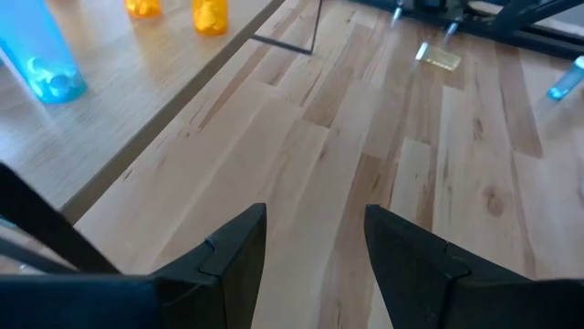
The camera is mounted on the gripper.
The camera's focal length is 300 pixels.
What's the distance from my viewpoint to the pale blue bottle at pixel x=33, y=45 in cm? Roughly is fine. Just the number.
13
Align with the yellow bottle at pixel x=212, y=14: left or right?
left
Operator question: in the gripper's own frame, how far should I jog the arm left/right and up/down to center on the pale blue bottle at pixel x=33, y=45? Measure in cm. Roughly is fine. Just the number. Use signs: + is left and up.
[+12, +6]
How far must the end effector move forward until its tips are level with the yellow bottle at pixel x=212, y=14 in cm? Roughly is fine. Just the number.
12
